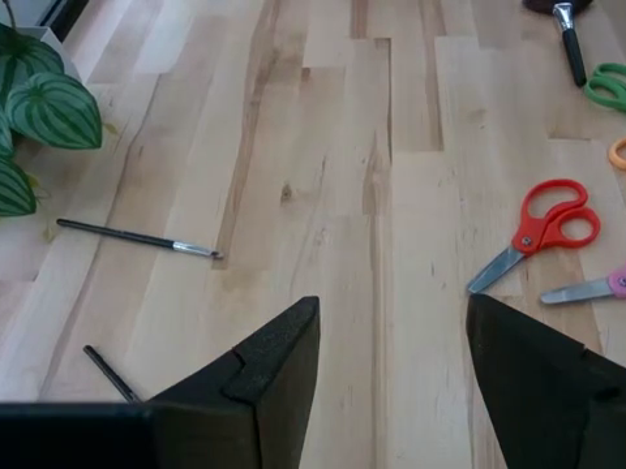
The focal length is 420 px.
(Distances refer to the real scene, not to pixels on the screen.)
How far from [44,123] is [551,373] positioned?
0.355 m

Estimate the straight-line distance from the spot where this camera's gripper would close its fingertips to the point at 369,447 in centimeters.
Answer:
16.5

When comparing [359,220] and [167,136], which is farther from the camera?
[167,136]

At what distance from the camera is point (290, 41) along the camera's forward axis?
0.444 metres

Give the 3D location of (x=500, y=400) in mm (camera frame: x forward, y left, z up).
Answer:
(83, -39, -34)

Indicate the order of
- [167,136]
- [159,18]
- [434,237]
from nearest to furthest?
[434,237]
[167,136]
[159,18]

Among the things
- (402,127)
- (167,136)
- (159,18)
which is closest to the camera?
(402,127)

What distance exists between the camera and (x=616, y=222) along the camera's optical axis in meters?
0.283

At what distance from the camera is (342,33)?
44.0 cm

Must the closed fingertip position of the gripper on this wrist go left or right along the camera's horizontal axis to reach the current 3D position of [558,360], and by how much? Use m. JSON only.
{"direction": "right", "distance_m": 0.019}

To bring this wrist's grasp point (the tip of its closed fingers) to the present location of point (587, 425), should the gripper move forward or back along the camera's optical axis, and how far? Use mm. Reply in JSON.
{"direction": "back", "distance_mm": 53}

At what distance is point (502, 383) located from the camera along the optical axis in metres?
0.081

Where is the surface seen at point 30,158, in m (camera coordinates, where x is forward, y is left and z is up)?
(0.399, 0.248, 0.067)

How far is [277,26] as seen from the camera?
459 millimetres

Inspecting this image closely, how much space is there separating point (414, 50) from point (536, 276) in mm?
258

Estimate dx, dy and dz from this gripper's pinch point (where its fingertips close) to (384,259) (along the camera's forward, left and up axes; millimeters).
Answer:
(190, -29, 2)

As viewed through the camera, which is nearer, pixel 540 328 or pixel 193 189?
pixel 540 328

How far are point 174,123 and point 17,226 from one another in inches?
5.92

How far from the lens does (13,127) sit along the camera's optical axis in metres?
0.314

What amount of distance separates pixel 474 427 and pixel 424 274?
0.101 m

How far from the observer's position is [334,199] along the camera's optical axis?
1.086 ft

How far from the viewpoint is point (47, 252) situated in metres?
0.344

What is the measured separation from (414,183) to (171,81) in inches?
10.50

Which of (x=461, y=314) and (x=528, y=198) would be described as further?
(x=528, y=198)

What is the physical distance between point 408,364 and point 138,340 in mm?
179

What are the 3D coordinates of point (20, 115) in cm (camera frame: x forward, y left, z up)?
(31.2, 20.0, 8.2)

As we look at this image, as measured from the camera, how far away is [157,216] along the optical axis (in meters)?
0.347
